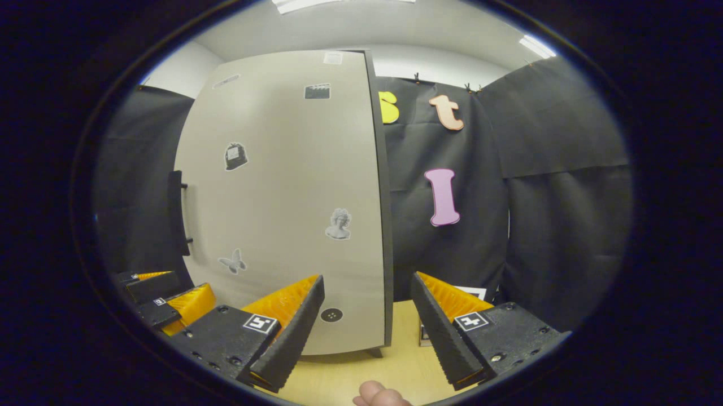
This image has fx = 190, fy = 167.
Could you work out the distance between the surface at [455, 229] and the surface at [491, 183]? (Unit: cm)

35.9

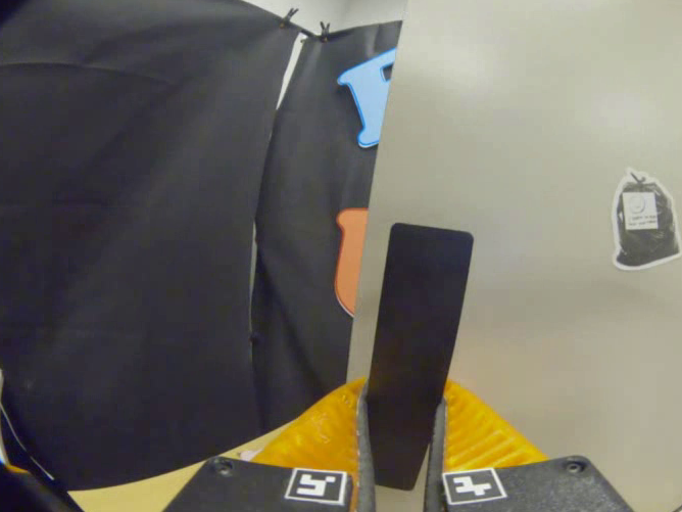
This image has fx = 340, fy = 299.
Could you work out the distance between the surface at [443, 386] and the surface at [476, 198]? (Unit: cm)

9.8

